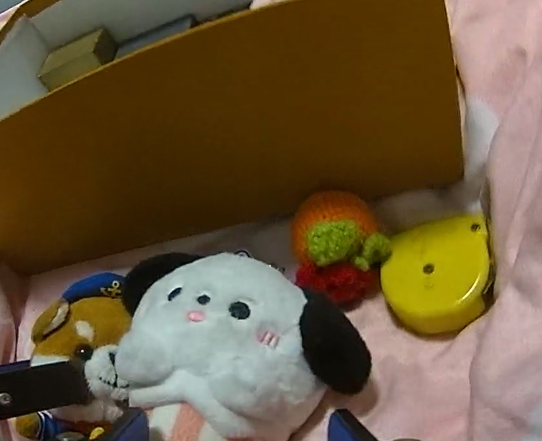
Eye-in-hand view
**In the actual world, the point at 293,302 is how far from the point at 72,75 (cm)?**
30.5cm

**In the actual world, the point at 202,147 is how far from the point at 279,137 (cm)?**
3.5cm

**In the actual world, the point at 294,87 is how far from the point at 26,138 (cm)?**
12.5cm

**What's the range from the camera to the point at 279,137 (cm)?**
21.6cm

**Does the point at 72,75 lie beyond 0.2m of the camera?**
yep

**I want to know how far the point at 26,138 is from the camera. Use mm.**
206mm

